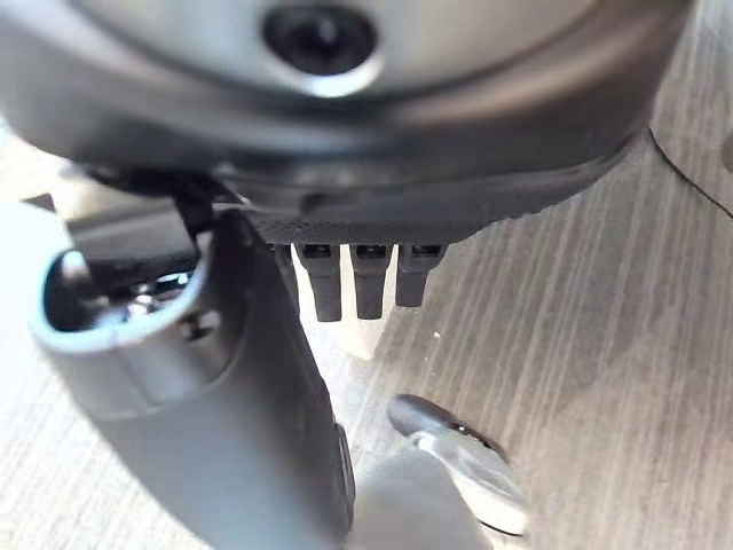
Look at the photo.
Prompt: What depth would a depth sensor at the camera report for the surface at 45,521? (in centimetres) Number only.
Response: 49.5

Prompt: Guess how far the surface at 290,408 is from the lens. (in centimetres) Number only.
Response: 6.3

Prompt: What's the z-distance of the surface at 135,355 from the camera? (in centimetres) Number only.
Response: 4.3

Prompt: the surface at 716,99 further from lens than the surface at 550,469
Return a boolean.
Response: true

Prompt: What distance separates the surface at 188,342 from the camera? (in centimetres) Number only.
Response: 4.6

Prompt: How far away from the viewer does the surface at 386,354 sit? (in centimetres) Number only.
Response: 56.6

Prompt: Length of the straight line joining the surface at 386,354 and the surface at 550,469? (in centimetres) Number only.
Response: 30.0

